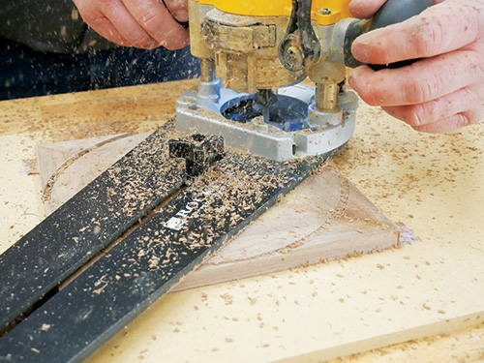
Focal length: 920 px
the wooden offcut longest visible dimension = 0.285 metres
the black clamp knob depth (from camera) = 0.742 metres
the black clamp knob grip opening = 0.044 metres
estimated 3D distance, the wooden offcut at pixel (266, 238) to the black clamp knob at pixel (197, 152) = 0.096 metres
